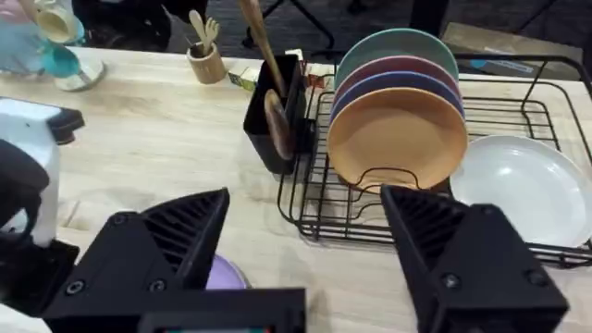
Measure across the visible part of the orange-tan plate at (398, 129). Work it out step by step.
Actual size ~ 17.3 cm
Opposite edges: (328, 145), (466, 132)
Apparent size = sqrt((466 - 328)**2 + (145 - 132)**2) = 139 px
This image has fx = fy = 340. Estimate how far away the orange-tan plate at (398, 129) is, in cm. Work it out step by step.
Depth = focal length * actual size / apparent size = 340 * 17.3 / 139 = 42.3 cm
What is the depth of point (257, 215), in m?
0.508
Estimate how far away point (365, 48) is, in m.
0.468
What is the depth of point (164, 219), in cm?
15.1
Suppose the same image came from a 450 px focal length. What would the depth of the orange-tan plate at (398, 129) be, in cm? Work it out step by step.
Depth = focal length * actual size / apparent size = 450 * 17.3 / 139 = 56.0 cm
